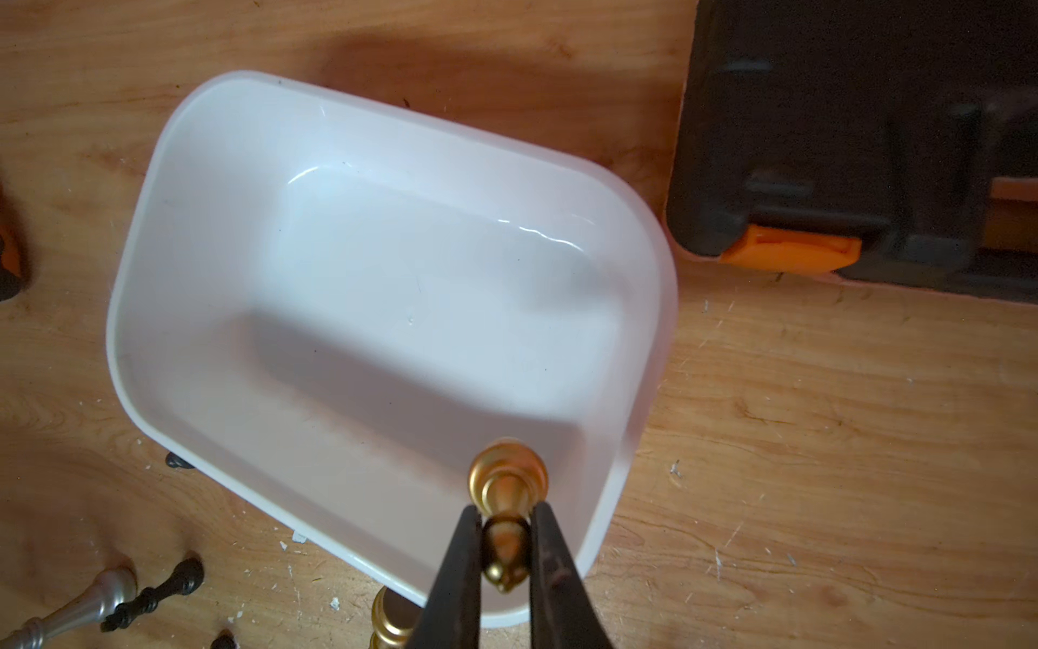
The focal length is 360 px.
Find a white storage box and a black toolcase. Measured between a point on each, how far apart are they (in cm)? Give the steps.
White storage box: pixel (185, 338), depth ≈ 20.5 cm
Black toolcase: pixel (842, 113), depth ≈ 12.0 cm
Offset in the image plane ≈ 30.1 cm
Depth offset = 20.5 − 12.0 = 8.5 cm
Distance = √(offset in the image plane² + depth offset²) = √(30.1² + 8.5²) = 31.3 cm
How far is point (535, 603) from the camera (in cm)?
7.1
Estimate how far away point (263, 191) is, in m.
0.224
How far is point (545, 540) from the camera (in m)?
0.080
